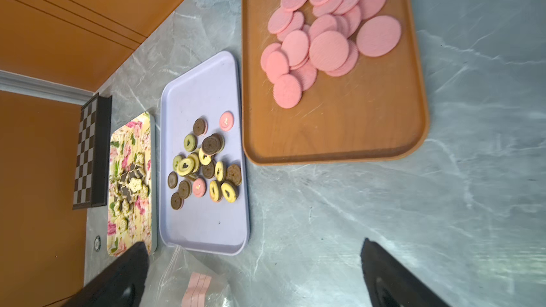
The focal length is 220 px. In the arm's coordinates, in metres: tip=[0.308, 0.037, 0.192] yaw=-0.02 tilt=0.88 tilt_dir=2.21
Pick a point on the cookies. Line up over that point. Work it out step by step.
Cookies: pixel (210, 145)
Where the gripper would land: (355, 206)
Error right in the picture ~ -0.212 m
Error up in the picture ~ 0.074 m
Picture right, in the arm's axes = (cos(yaw), sin(yaw)) = (cos(-0.02), sin(-0.02)) = (1.000, -0.020)
Picture up, in the arm's axes = (-sin(yaw), cos(yaw)) = (0.020, 1.000)
Move = error right * picture right + error up * picture up = -0.212 * (1.000, -0.020) + 0.074 * (0.020, 1.000) = (-0.211, 0.078) m
Goal = tip + move = (0.308, 0.037) + (-0.211, 0.078) = (0.097, 0.115) m
Length of the move = sqrt((-0.211)**2 + 0.078**2) = 0.225 m
Lined up before the move (within 0.02 m)? 0.225 >= 0.02, so no
